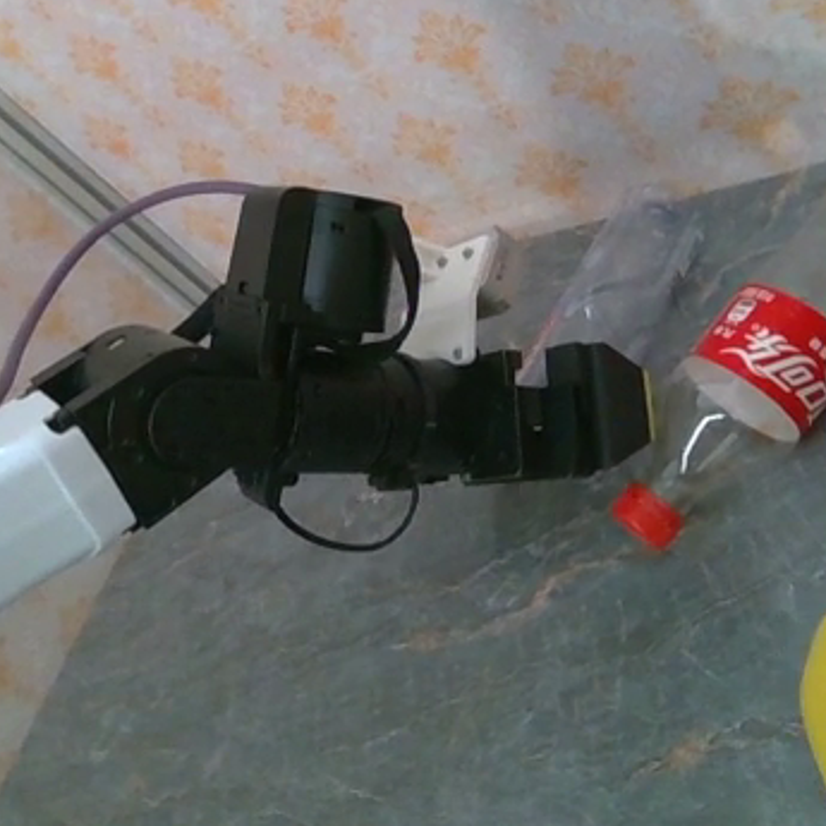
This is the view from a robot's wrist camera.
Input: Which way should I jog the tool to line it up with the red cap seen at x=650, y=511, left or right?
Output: right
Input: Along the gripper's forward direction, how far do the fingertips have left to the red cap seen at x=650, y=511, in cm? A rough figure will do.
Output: 27 cm
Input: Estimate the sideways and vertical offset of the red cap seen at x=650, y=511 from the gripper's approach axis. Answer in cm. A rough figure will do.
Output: right 14 cm, down 20 cm
